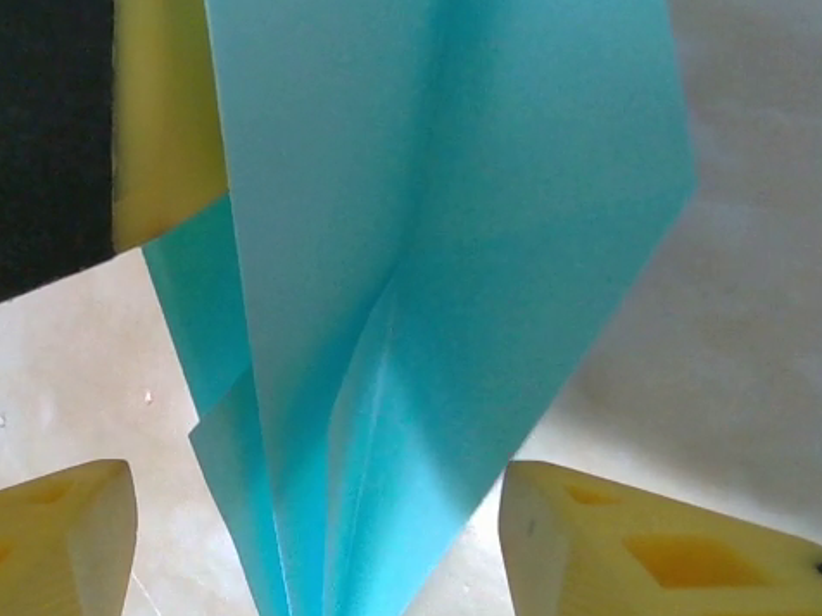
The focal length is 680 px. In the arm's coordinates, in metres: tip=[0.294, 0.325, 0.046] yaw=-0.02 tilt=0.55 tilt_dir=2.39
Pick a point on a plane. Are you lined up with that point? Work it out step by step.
Plane: pixel (436, 161)
Going straight down, the gripper lands at: (368, 442)
Gap right in the picture ≈ 0.009 m
Gap up in the picture ≈ 0.046 m
Picture right, in the arm's axes = (cos(yaw), sin(yaw)) = (cos(-0.02), sin(-0.02)) = (1.000, -0.020)
Picture up, in the arm's axes = (-sin(yaw), cos(yaw)) = (0.020, 1.000)
Move = gap right · picture right + gap up · picture up = 0.009 · (1.000, -0.020) + 0.046 · (0.020, 1.000) = (0.010, 0.046) m
Goal = tip + move = (0.294, 0.325) + (0.010, 0.046) = (0.304, 0.371) m
Length of the move = √(0.010² + 0.046²) = 0.047 m
Lined up (within 0.02 m)? 0.047 ≥ 0.02, so no
